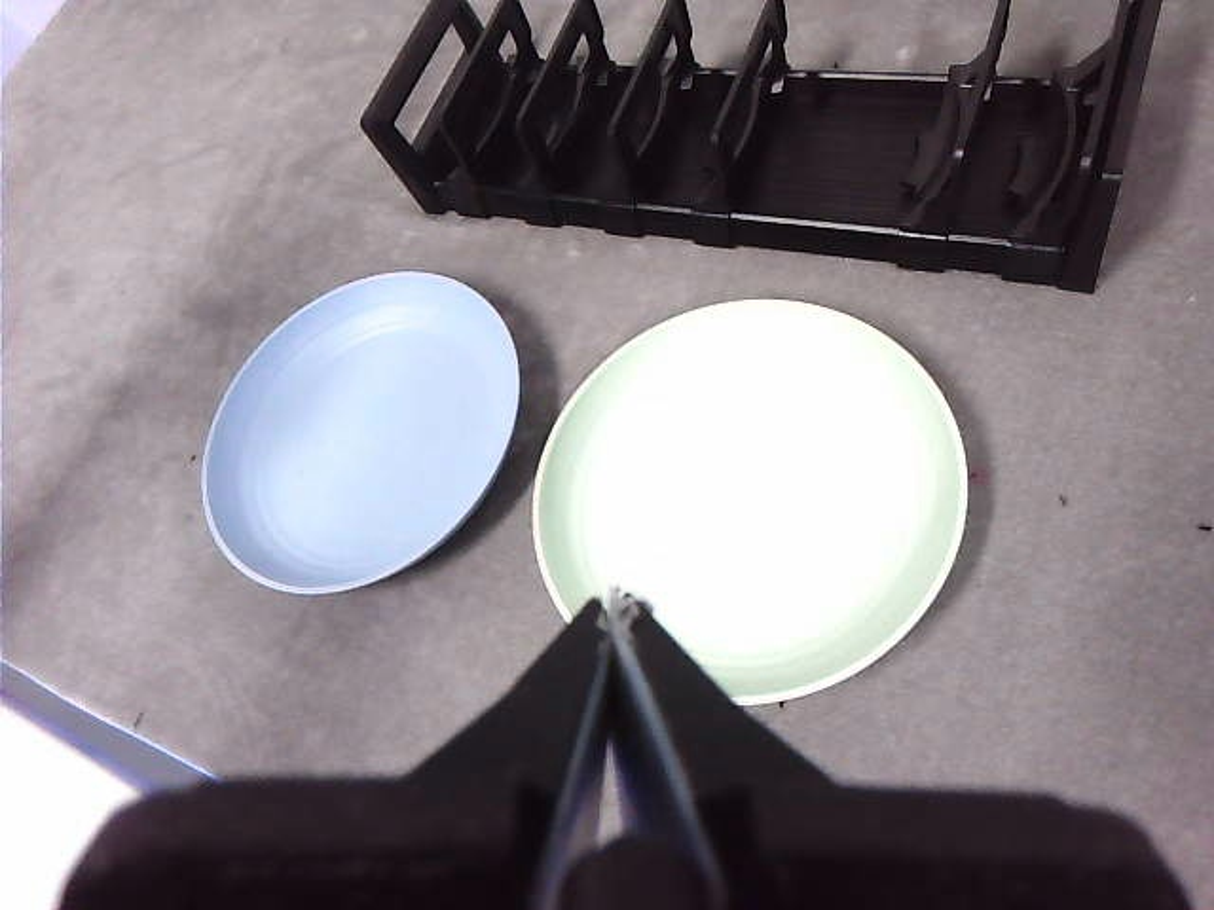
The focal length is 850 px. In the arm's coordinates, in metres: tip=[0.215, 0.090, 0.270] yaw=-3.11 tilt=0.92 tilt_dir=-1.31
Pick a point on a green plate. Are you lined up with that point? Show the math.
Green plate: at (755, 488)
Where the gripper would land if lowered vertically: (795, 816)
Error right in the image ~ -0.004 m
Error up in the image ~ 0.147 m
Image right, in the arm's axes = (cos(yaw), sin(yaw)) = (cos(-3.11), sin(-3.11)) = (-1.000, -0.032)
Image up, in the arm's axes = (-sin(yaw), cos(yaw)) = (0.032, -1.000)
Move = error right * image right + error up * image up = -0.004 * (-1.000, -0.032) + 0.147 * (0.032, -1.000) = (0.009, -0.147) m
Target = tip + move = (0.215, 0.090) + (0.009, -0.147) = (0.224, -0.057) m
Length of the move = sqrt(0.009**2 + (-0.147)**2) = 0.147 m
Lined up (within 0.02 m)? 0.147 >= 0.02, so no
